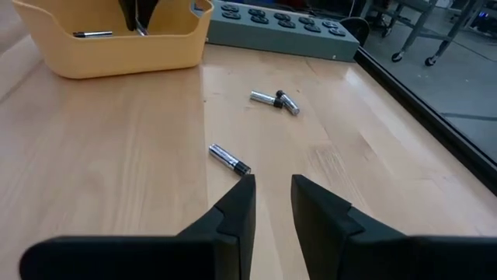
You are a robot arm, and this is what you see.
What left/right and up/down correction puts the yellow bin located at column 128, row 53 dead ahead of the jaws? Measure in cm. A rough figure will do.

Left: 15 centimetres, up: 5 centimetres

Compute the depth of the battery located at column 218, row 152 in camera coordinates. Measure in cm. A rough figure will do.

23 centimetres

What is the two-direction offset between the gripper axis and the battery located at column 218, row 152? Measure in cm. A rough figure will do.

Left: 4 centimetres, down: 3 centimetres

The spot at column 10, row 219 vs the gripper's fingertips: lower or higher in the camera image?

Lower

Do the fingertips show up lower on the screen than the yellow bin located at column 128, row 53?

Yes

